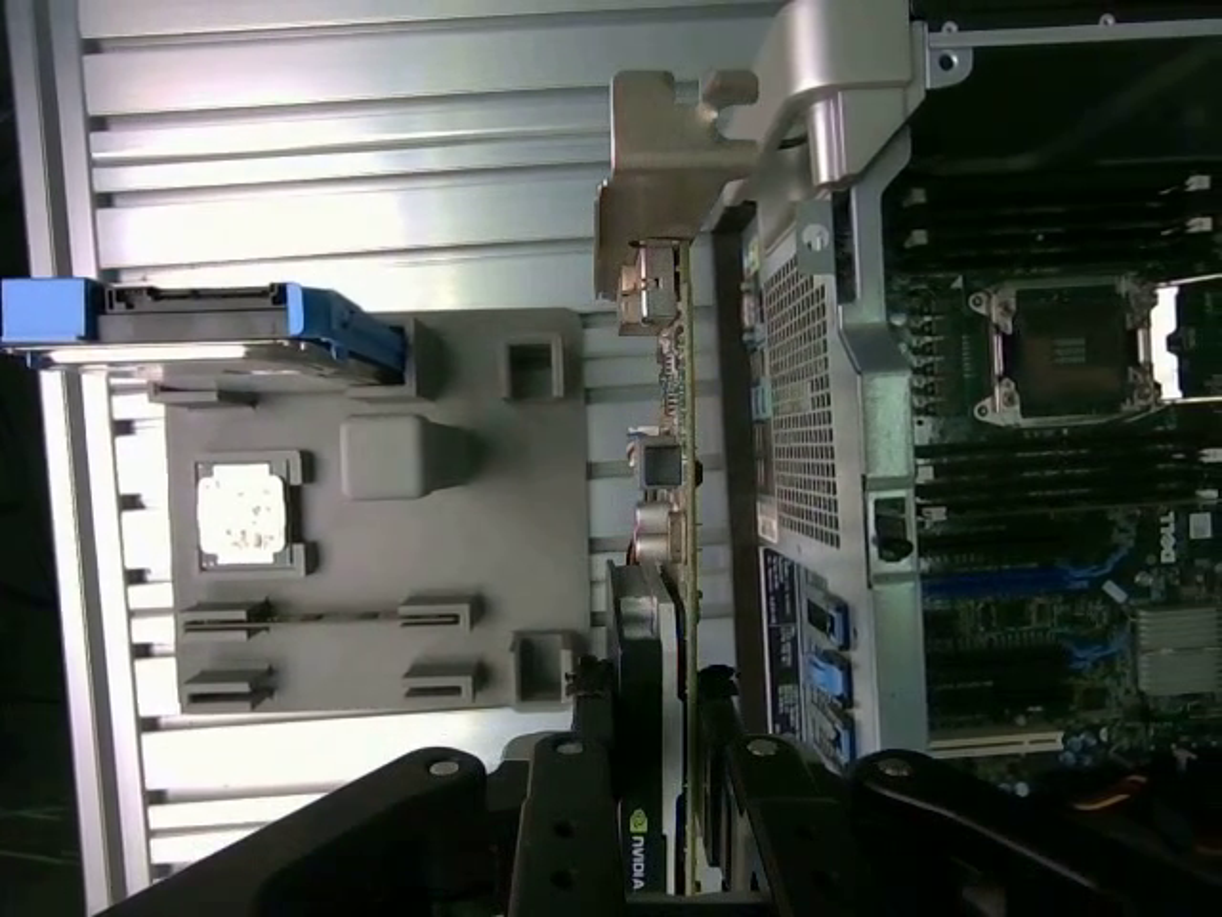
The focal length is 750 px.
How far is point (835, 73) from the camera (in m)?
0.231
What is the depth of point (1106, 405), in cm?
38.4
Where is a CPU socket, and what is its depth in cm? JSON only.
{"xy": [1066, 335], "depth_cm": 38.3}
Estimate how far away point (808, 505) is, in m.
0.296
